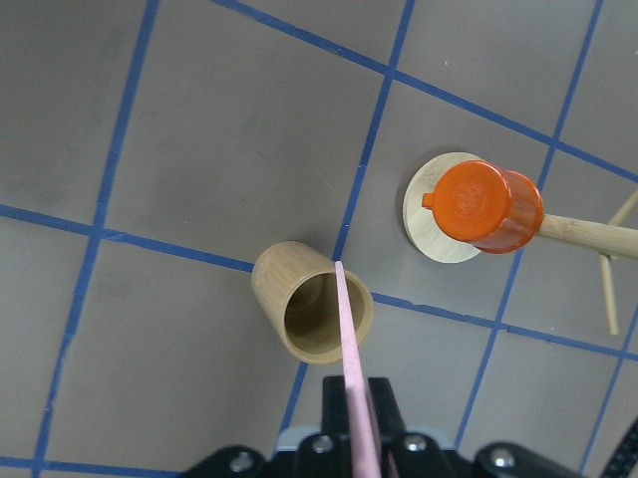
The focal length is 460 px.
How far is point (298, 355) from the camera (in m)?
0.365
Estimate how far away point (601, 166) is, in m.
0.596
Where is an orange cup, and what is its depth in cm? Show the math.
Pixel: (485, 206)
Opposite edges: (437, 185), (539, 228)
Size in the image = √((539 - 437)² + (228 - 185)²) = 111 px
Actual size ≈ 8.8 cm
Distance = focal length · actual size / size in the image = 460 · 8.8 / 111 = 36.5 cm
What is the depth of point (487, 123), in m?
0.535
